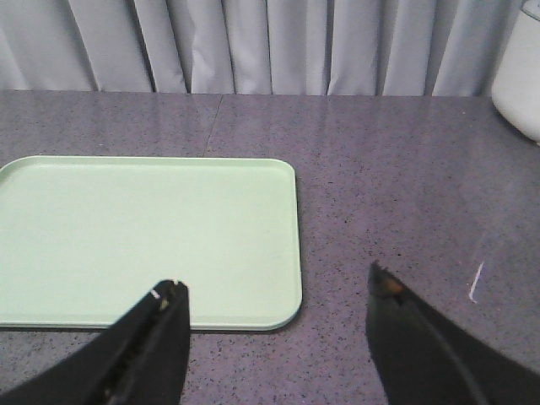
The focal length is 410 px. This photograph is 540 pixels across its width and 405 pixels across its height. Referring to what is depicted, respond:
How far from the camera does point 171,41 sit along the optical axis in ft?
2.39

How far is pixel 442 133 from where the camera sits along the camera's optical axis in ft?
2.09

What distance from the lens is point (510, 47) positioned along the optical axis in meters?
0.61

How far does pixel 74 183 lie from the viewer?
529 millimetres

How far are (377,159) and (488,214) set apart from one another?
0.16 meters

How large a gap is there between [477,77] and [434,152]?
23.3cm

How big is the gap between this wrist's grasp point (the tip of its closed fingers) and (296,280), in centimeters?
27.9

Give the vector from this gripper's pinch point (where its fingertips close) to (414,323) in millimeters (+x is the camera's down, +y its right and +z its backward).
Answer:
(-5, 27, 32)

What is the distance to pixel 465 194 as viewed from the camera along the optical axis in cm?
51.2

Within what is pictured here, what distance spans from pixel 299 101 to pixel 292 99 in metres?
0.01

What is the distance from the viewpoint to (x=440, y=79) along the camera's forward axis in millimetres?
728

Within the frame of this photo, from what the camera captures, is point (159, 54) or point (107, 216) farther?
point (159, 54)

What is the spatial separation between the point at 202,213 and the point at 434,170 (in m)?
0.31

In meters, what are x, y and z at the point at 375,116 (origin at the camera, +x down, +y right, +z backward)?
(-0.127, 0.180, -0.690)

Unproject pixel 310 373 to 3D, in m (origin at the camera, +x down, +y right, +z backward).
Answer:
(0.141, 0.033, -0.326)

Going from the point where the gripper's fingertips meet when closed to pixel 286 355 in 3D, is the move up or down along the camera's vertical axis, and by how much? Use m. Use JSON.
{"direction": "down", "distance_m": 0.100}

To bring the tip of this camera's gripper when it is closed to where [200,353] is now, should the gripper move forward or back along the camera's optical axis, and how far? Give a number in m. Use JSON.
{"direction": "forward", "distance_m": 0.223}

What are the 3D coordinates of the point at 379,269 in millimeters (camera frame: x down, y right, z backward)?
(20, 29, -109)

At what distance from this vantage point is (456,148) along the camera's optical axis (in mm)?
601

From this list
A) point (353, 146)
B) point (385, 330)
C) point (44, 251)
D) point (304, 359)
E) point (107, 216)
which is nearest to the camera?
point (385, 330)

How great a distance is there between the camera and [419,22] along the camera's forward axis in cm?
66.6

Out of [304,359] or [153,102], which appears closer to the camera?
[304,359]

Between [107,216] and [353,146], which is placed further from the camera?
[353,146]

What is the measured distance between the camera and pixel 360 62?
715mm

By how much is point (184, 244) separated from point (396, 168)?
0.988ft

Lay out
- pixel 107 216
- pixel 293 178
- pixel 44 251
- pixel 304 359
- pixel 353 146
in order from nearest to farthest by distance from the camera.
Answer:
pixel 304 359
pixel 44 251
pixel 107 216
pixel 293 178
pixel 353 146

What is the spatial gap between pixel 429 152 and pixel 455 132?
0.08m
